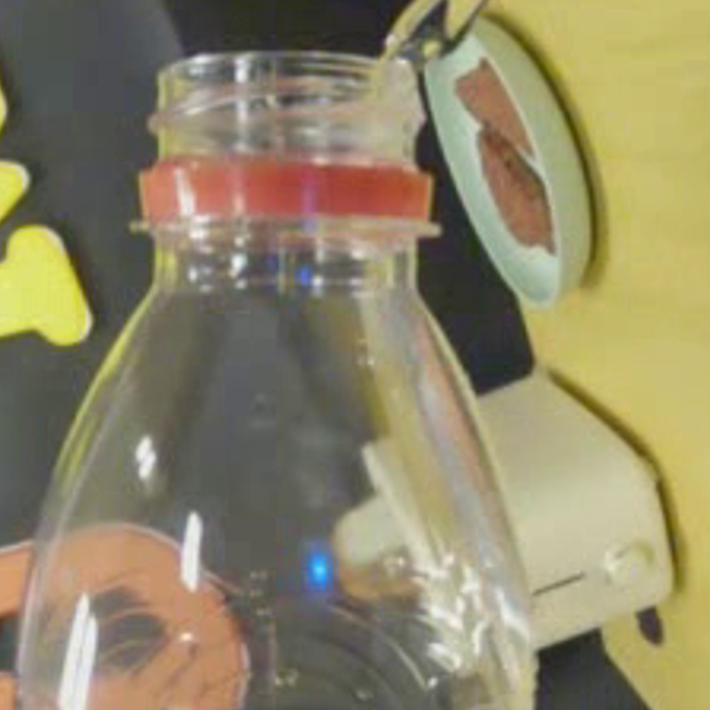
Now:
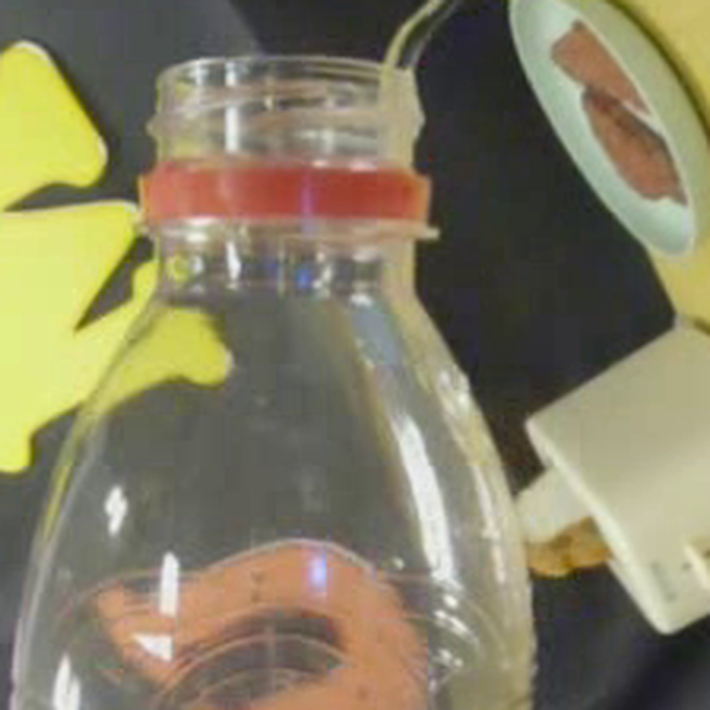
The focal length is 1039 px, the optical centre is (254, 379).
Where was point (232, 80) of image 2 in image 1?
moved
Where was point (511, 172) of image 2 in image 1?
hidden
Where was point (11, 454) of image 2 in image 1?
out of view
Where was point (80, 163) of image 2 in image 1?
out of view
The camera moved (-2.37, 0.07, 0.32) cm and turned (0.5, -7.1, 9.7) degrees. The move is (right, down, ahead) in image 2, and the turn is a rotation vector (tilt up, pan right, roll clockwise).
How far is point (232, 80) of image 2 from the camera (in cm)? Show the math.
In image 1: it moved, so can't triangulate
Estimated depth ≈ 10.0 cm
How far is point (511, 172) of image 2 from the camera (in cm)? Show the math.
In image 1: hidden, so can't triangulate
Estimated depth ≈ 84.3 cm
